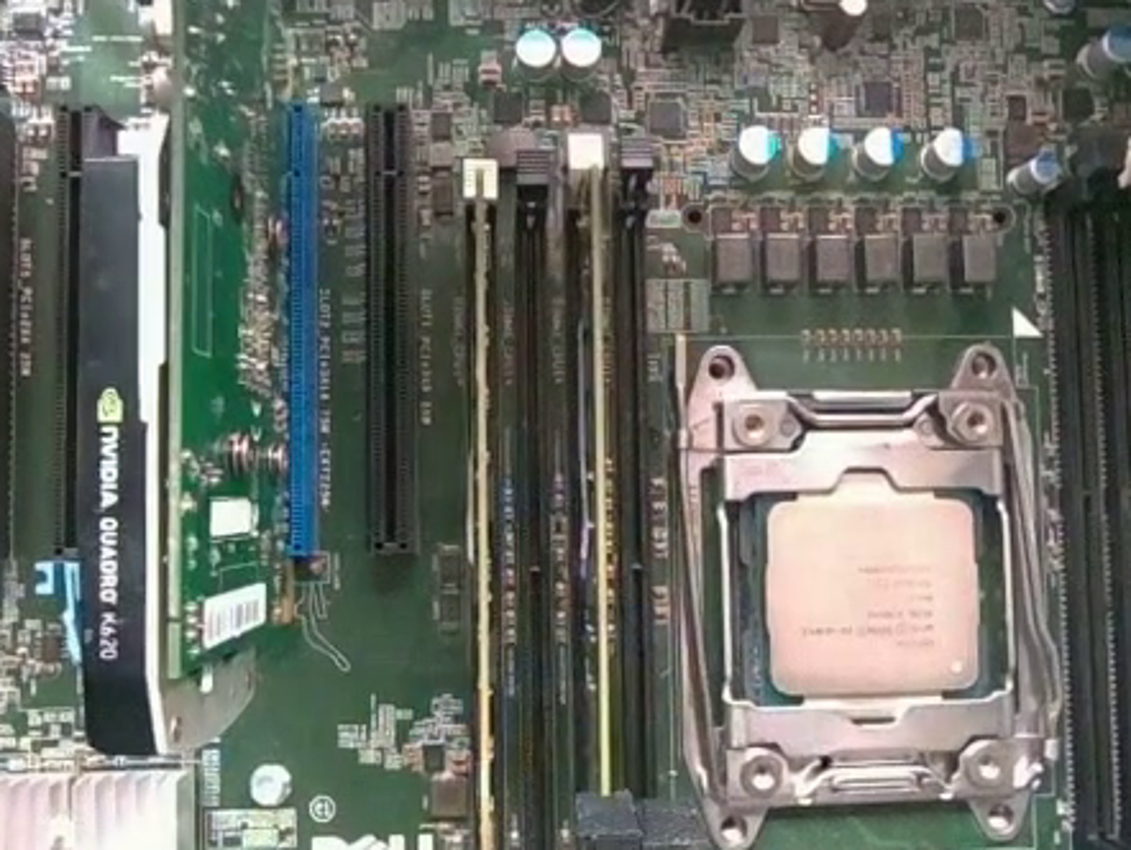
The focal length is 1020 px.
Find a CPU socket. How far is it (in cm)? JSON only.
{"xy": [861, 597], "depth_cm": 20.3}
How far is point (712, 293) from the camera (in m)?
0.213
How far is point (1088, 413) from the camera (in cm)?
21.2
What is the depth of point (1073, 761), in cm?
21.0
